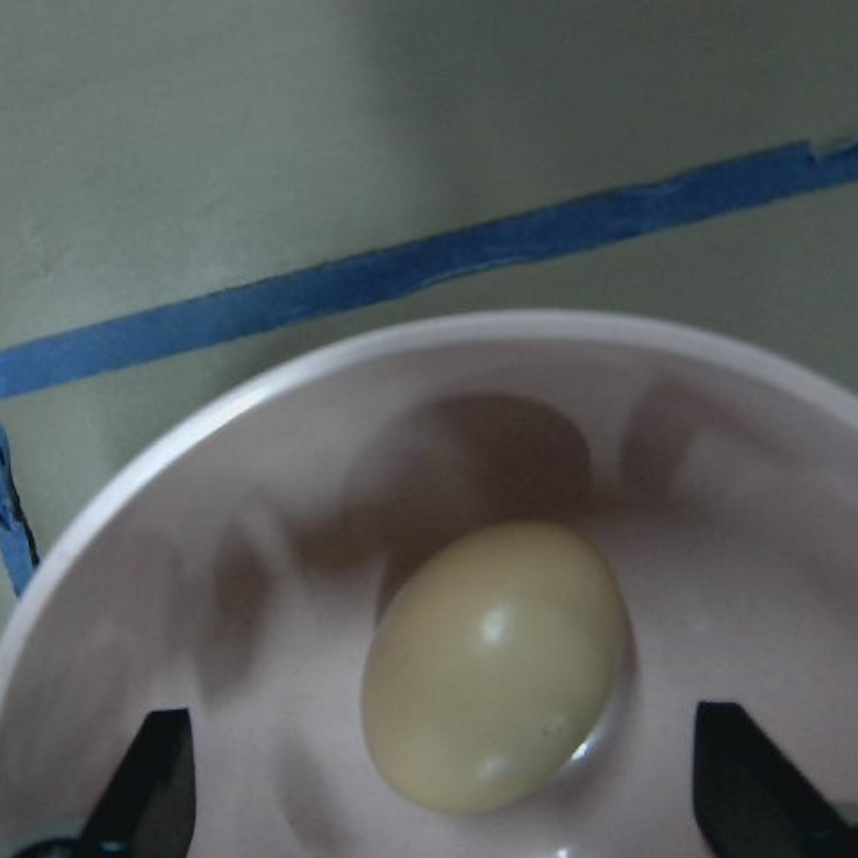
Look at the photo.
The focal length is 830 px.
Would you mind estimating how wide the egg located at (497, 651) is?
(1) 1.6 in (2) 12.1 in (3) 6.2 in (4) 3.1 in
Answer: 1
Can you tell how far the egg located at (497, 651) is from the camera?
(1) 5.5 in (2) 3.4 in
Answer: 1
